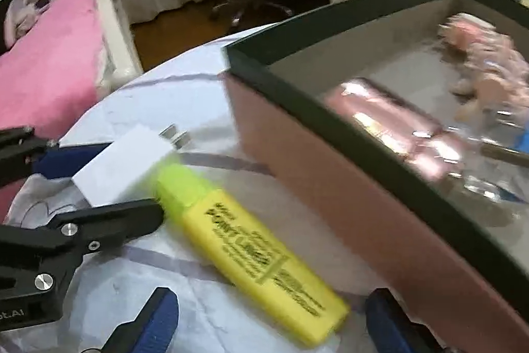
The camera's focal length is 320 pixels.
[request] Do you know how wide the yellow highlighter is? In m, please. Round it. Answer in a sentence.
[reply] Measured across, the yellow highlighter comes to 0.02 m.
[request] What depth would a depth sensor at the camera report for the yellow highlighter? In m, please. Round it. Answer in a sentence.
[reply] The image puts the yellow highlighter at a depth of 0.12 m.
